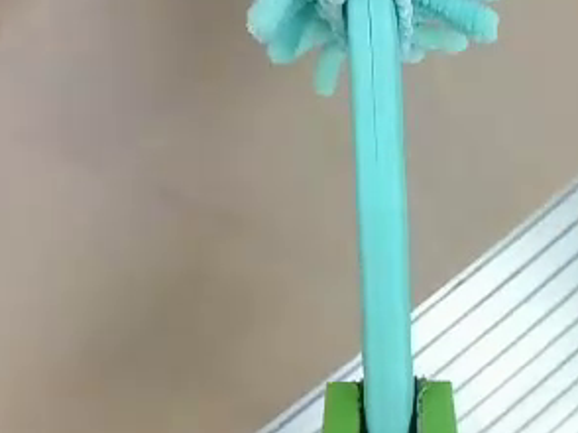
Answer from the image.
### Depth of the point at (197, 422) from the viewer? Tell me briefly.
19.0 inches or so.

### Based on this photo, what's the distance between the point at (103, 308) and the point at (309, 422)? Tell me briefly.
They're about 11.0 inches apart.

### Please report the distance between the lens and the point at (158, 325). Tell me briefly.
The point at (158, 325) sits about 18.3 inches away.

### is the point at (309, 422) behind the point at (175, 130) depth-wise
yep

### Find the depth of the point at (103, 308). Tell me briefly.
Estimated at 18.0 inches.

